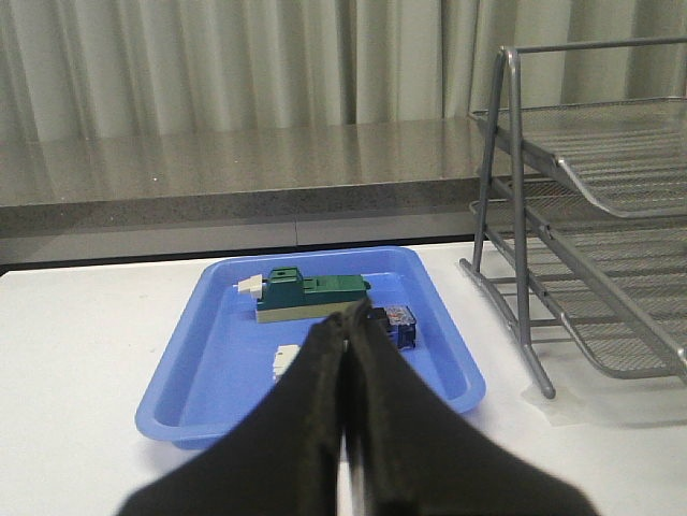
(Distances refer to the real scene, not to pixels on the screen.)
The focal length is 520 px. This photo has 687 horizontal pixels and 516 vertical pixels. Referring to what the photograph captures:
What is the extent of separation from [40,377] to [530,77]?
3.799ft

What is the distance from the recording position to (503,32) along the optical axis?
1240 millimetres

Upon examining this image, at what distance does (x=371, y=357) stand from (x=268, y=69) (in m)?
1.218

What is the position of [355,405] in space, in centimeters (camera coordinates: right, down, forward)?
(0.2, 3.1, 9.7)

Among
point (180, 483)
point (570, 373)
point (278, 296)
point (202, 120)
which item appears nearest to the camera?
point (180, 483)

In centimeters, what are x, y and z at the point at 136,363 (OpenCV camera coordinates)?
(-20.0, 12.5, 51.1)

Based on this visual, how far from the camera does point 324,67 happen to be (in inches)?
48.13

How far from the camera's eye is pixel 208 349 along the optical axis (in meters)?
0.516

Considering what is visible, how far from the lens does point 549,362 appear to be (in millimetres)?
471

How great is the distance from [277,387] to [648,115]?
2.338 feet

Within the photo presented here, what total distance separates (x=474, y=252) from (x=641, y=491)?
31.5 cm

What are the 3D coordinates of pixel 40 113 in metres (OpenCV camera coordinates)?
(-0.689, -0.274, 1.204)

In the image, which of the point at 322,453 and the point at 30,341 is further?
the point at 30,341

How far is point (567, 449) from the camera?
1.221 ft

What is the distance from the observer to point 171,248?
2.491 ft

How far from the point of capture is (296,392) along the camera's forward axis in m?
0.086

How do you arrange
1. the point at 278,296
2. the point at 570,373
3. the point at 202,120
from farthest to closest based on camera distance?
the point at 202,120 → the point at 278,296 → the point at 570,373

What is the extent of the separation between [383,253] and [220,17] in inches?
31.38

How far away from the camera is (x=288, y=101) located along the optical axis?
1.246 metres

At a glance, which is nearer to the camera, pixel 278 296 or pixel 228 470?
pixel 228 470

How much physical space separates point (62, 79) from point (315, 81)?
22.76 inches

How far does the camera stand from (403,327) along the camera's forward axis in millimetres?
489

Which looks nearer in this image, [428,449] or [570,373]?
[428,449]
